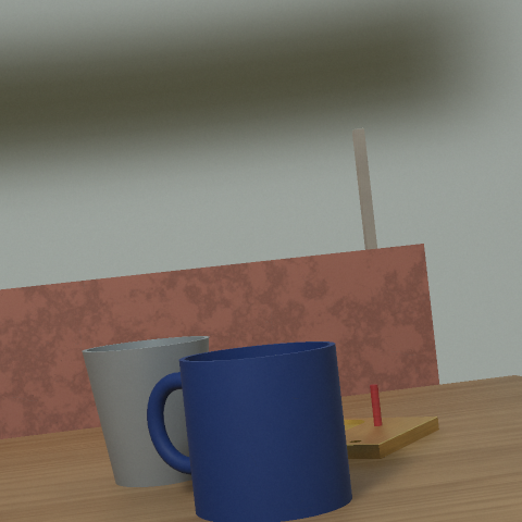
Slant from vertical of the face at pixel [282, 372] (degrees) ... 0
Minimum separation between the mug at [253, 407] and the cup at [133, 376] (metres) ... 0.032
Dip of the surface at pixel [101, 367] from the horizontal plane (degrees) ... 82
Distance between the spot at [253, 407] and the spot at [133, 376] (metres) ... 0.138
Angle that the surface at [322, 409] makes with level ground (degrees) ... 90
